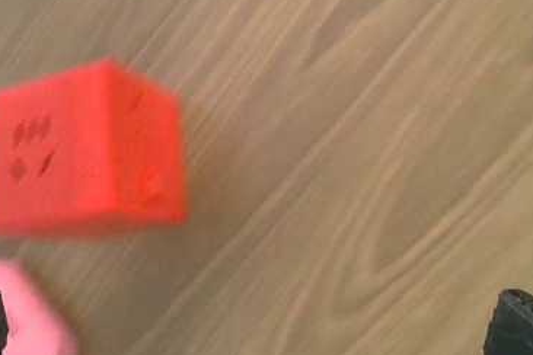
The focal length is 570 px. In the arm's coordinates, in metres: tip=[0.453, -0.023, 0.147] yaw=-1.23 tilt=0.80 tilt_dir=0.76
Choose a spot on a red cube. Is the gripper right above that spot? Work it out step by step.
Red cube: at (82, 147)
Going straight down, the gripper lands at: (379, 304)
Gap right in the picture ≈ -0.092 m
Gap up in the picture ≈ 0.056 m
Picture right, in the arm's axes = (cos(yaw), sin(yaw)) = (cos(-1.23), sin(-1.23)) = (0.334, -0.942)
Picture up, in the arm's axes = (-sin(yaw), cos(yaw)) = (0.942, 0.334)
Move = gap right · picture right + gap up · picture up = -0.092 · (0.334, -0.942) + 0.056 · (0.942, 0.334) = (0.022, 0.105) m
New position = tip + move = (0.453, -0.023) + (0.022, 0.105) = (0.475, 0.082) m
Distance to move = √(0.022² + 0.105²) = 0.107 m
Lined up (within 0.02 m)? 0.107 ≥ 0.02, so no
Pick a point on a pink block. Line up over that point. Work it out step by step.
Pink block: at (21, 345)
Going straight down, the gripper lands at: (379, 304)
Gap right in the picture ≈ -0.154 m
Gap up in the picture ≈ -0.018 m
Picture right, in the arm's axes = (cos(yaw), sin(yaw)) = (cos(-1.23), sin(-1.23)) = (0.334, -0.942)
Picture up, in the arm's axes = (-sin(yaw), cos(yaw)) = (0.942, 0.334)
Move = gap right · picture right + gap up · picture up = -0.154 · (0.334, -0.942) + (-0.018) · (0.942, 0.334) = (-0.068, 0.139) m
New position = tip + move = (0.453, -0.023) + (-0.068, 0.139) = (0.385, 0.116) m
Distance to move = √((-0.068)² + 0.139²) = 0.155 m
Lined up to begin with (within 0.02 m)? 0.155 ≥ 0.02, so no
